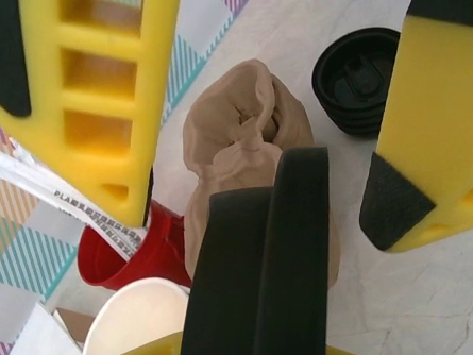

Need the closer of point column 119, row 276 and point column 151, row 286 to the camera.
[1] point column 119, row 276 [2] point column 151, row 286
2
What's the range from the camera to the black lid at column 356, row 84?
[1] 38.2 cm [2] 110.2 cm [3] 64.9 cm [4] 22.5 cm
1
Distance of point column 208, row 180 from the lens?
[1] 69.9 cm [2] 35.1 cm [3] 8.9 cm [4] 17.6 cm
2
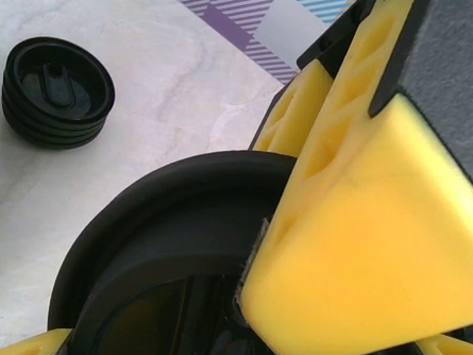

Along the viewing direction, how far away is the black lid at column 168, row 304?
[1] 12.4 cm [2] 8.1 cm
2
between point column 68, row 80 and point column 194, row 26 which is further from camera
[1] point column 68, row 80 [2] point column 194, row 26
2
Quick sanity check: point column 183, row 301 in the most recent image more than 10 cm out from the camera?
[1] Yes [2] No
2
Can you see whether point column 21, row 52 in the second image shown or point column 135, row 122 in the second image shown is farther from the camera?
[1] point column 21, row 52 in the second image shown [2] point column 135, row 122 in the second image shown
2
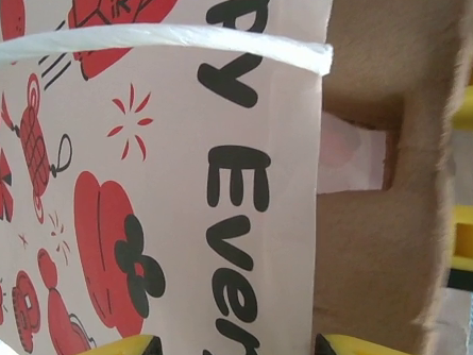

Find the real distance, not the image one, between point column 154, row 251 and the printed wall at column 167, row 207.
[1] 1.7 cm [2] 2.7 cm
1
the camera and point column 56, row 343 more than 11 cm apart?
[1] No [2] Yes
2
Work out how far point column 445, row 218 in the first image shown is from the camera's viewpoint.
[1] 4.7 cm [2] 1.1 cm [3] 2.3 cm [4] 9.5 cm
4
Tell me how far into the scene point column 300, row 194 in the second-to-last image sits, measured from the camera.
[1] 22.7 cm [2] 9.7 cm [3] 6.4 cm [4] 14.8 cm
3
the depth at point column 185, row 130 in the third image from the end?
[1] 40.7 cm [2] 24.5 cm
1
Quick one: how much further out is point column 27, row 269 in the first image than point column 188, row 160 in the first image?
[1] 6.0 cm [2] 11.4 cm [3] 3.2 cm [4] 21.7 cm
4
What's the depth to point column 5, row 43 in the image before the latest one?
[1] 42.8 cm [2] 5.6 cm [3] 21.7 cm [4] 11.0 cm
1
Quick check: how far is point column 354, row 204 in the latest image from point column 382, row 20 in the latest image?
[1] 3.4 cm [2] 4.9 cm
2
